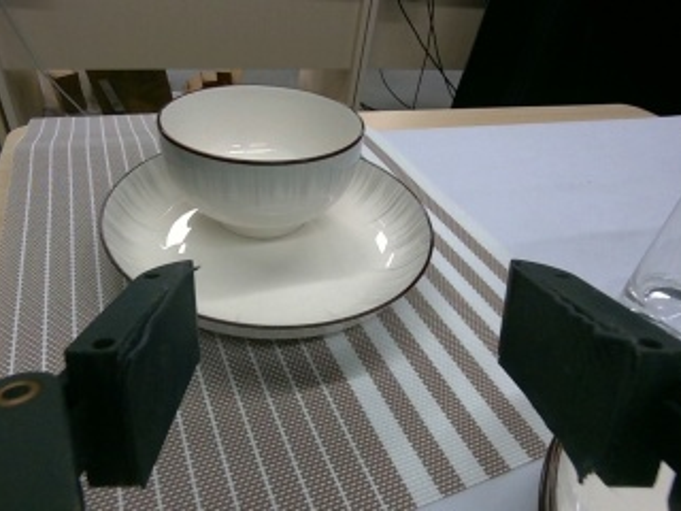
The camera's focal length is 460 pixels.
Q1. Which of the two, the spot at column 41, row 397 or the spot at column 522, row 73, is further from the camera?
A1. The spot at column 522, row 73.

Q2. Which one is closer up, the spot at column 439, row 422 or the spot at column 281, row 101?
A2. The spot at column 439, row 422.

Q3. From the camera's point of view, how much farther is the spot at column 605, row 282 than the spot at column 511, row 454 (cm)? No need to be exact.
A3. 11 centimetres.

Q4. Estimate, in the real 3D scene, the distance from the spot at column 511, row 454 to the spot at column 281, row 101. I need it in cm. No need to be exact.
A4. 24 centimetres.

